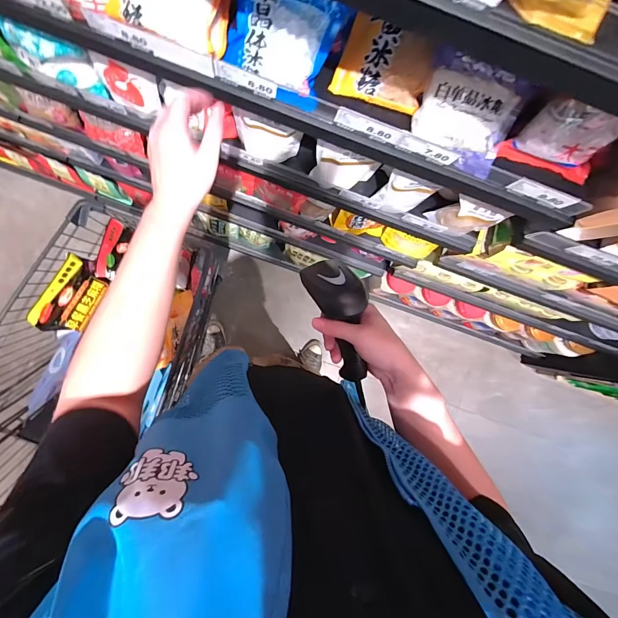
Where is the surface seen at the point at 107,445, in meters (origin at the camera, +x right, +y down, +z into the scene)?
(-0.186, 0.123, 0.298)

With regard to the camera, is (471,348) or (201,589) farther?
(471,348)

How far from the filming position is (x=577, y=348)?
1.338 metres

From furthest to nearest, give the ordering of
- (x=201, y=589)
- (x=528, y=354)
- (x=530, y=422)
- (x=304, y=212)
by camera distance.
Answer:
(x=530, y=422), (x=528, y=354), (x=304, y=212), (x=201, y=589)

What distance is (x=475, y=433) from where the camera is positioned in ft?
6.025

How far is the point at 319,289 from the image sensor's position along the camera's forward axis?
448 mm

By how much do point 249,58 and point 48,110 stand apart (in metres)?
0.689

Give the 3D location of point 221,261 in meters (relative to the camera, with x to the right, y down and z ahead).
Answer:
(-0.406, -0.220, 1.462)

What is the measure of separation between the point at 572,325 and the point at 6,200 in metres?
2.221

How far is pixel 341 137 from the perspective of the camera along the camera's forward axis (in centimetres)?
50.5

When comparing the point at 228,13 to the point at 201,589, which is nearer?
the point at 201,589

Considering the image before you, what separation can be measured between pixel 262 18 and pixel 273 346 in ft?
4.075

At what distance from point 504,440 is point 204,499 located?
2.012 m

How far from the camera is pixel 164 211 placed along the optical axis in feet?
1.217

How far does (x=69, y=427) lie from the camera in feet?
0.931

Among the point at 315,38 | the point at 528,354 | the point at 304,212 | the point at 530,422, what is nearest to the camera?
the point at 315,38

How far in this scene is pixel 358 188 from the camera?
2.313 feet

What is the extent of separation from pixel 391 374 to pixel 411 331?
1302 millimetres

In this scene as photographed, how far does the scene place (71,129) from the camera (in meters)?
0.788

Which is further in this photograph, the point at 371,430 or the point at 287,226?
the point at 287,226

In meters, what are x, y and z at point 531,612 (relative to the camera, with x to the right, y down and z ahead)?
(0.132, 0.182, 0.233)

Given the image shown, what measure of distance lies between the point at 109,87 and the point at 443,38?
59.0cm

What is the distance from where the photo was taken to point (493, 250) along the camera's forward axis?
2.399 feet
